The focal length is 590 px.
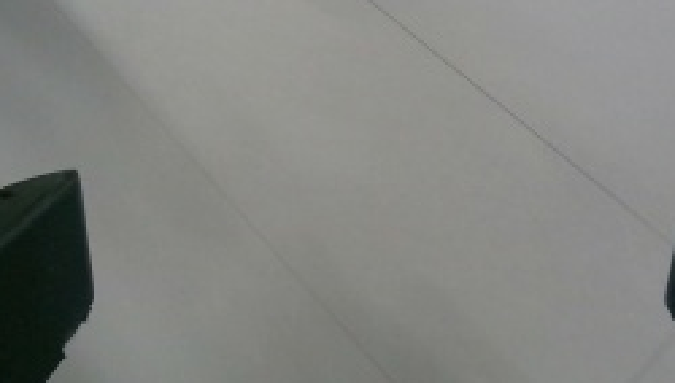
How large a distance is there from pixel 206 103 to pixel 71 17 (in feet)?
0.23

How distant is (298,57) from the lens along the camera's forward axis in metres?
0.21

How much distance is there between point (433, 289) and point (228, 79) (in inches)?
4.06

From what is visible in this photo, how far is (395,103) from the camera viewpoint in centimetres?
20.6

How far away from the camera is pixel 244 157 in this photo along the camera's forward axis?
198 mm

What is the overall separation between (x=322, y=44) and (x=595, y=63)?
0.326 feet

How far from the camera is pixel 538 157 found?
19.7 cm

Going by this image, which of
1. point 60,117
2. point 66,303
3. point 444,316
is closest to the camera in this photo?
point 66,303

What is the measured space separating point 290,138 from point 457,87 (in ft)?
0.20

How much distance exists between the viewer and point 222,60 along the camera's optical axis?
214mm

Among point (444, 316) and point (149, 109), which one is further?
point (149, 109)

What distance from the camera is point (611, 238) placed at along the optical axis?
0.18 meters

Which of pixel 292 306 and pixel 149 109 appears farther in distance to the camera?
pixel 149 109

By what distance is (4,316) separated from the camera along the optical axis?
6.8 centimetres

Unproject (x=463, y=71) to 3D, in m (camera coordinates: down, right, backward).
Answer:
(-0.044, 0.045, -0.211)

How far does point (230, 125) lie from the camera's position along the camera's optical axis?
203 mm

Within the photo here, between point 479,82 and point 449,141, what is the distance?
1.07 inches

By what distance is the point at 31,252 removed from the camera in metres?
0.07

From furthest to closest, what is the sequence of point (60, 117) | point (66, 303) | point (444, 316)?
point (60, 117)
point (444, 316)
point (66, 303)

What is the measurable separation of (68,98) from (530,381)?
0.588 feet

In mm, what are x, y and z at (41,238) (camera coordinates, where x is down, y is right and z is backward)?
(6, -39, -76)

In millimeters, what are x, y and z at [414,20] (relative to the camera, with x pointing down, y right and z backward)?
(-65, 29, -221)

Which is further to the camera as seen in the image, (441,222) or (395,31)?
(395,31)
